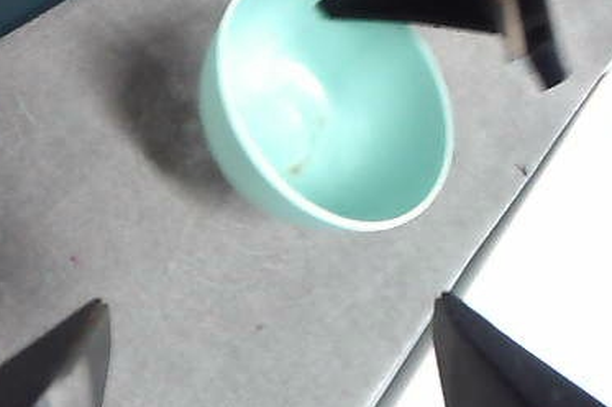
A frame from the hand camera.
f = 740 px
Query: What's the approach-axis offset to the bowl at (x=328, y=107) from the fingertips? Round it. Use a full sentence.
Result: The forward offset of the bowl at (x=328, y=107) from the gripper's fingertips along the approach axis is 0.26 metres.
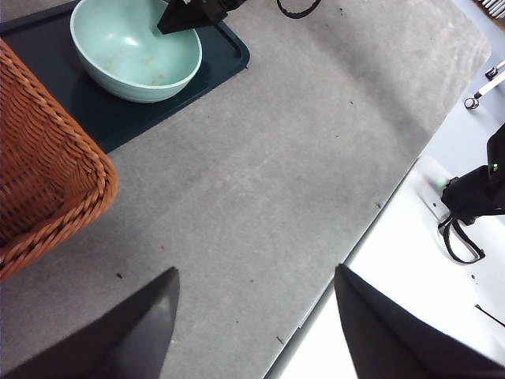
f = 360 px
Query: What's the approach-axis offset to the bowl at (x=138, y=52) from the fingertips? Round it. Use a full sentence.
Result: The forward offset of the bowl at (x=138, y=52) from the gripper's fingertips along the approach axis is 0.32 metres.
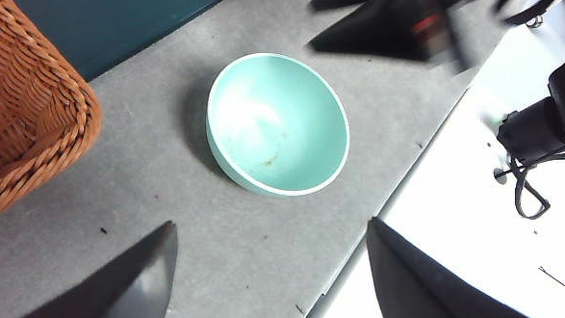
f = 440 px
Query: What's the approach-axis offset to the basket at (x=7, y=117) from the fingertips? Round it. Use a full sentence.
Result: The forward offset of the basket at (x=7, y=117) from the gripper's fingertips along the approach axis is 0.18 metres.
